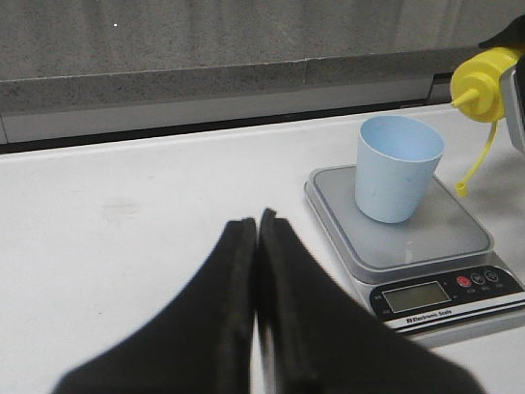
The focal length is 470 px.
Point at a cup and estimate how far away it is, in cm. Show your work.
Location: (400, 148)
Edge pixels: (393, 222), (404, 116)
Size in the image = sqrt((404 - 393)**2 + (222 - 116)**2) = 107 px
Actual size ~ 10.0 cm
Depth = focal length * actual size / size in the image = 470 * 10.0 / 107 = 43.9 cm
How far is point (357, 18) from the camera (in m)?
0.76
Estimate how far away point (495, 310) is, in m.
0.40
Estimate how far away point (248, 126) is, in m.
0.66
